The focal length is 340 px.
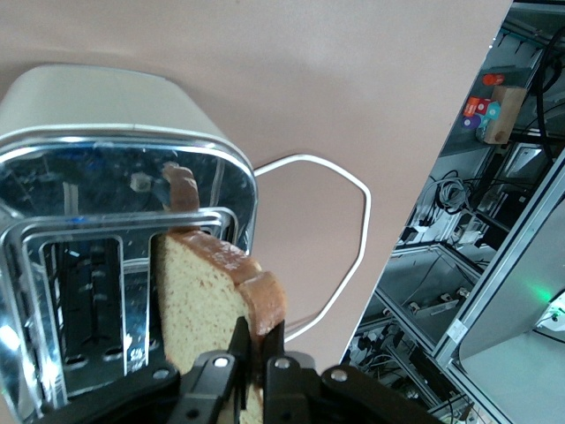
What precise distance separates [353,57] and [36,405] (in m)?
0.43

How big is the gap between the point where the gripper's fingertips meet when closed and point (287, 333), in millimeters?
505

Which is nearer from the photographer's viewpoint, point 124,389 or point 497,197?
point 124,389

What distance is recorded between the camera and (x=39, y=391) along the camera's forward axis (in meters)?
0.22

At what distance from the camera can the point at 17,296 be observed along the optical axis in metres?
0.18

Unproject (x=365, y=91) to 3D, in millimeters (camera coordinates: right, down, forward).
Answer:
(104, -157, 437)

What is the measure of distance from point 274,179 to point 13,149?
1.032 ft

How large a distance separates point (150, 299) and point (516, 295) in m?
1.34

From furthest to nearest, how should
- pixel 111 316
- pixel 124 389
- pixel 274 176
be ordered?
pixel 274 176, pixel 111 316, pixel 124 389

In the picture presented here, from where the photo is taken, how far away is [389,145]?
19.95 inches

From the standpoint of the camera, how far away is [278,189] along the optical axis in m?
0.45

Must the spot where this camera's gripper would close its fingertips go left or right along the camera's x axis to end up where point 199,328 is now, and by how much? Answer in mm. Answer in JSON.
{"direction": "left", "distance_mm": 37}

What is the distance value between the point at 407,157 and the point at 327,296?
28.6 centimetres

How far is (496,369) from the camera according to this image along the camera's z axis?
1.34 metres

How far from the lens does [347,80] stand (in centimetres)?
41.7

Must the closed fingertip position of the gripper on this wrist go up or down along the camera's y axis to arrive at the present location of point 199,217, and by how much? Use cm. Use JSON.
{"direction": "up", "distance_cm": 5.7}

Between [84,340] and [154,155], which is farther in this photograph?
[84,340]

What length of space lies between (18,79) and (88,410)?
0.27 metres

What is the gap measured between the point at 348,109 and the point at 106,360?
375mm

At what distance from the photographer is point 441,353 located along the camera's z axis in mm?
1261

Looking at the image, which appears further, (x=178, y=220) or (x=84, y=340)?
(x=84, y=340)

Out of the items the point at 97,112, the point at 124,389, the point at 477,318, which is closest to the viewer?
the point at 124,389

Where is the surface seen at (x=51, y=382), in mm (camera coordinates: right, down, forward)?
(-151, 110, 219)

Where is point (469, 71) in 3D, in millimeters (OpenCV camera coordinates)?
(272, -210, 500)

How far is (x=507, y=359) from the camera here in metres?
1.39

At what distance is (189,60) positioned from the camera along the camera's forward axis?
1.066 ft

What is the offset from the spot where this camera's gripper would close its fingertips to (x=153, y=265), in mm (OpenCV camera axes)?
(-71, -27, 49)
